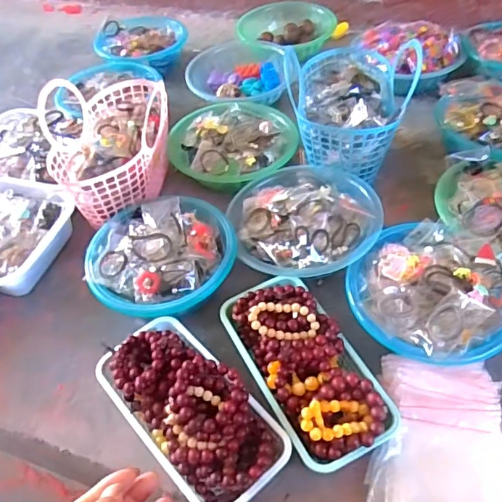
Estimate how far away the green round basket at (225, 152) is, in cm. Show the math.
Endpoints: (167, 146), (298, 146)
Physical span ~ 24.7 cm
Apparent span = 298 - 167 = 131 px
Focal length ~ 510 px
Depth = focal length * physical span / apparent span = 510 * 24.7 / 131 = 96.2 cm
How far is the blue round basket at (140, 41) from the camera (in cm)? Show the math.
Endpoints: (100, 27), (182, 50)
Physical span ~ 20.8 cm
Apparent span = sqrt((182 - 100)**2 + (50 - 27)**2) = 85 px
Depth = focal length * physical span / apparent span = 510 * 20.8 / 85 = 124.8 cm
